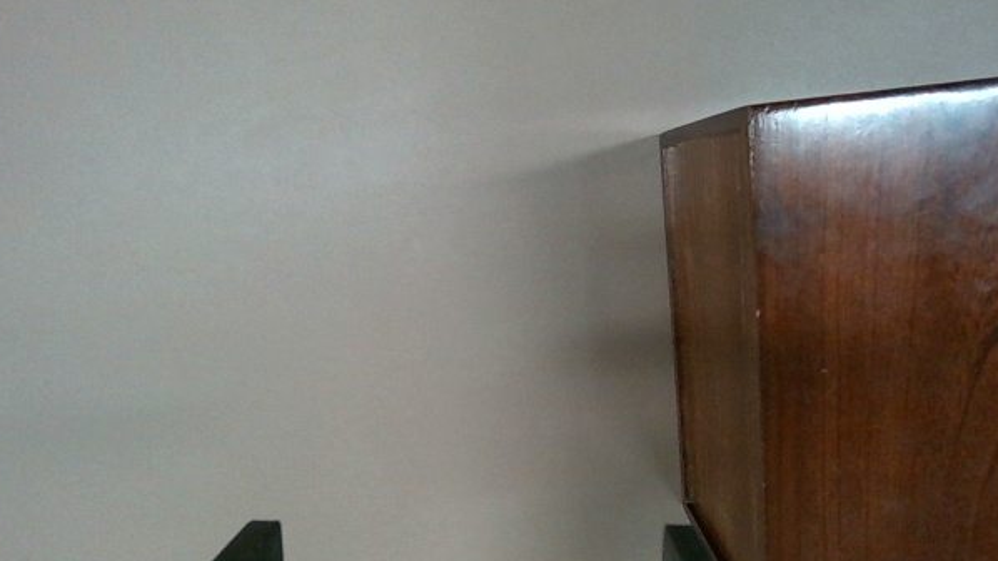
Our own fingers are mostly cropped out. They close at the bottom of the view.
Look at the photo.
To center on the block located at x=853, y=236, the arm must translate right.
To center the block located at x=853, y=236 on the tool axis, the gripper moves 19.8 centimetres to the right and 8.8 centimetres up.
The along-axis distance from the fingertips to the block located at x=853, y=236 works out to 19.9 centimetres.
